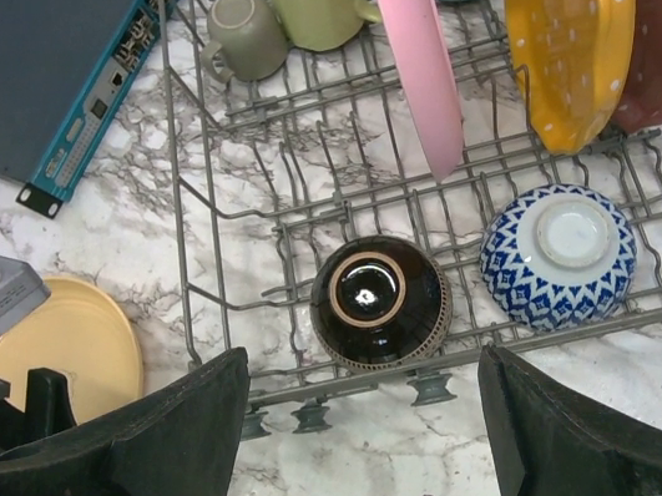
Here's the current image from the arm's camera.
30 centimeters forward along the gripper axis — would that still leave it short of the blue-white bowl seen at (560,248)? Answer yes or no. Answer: No
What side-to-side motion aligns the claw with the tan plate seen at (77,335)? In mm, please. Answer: Left by 274 millimeters
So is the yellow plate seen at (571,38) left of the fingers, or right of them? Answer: Right
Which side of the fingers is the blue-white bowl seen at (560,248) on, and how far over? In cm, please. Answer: Right by 12.5 centimeters
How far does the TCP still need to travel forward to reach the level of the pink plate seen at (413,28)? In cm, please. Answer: 19.6 centimeters
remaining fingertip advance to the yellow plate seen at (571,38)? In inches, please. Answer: 10.3 inches
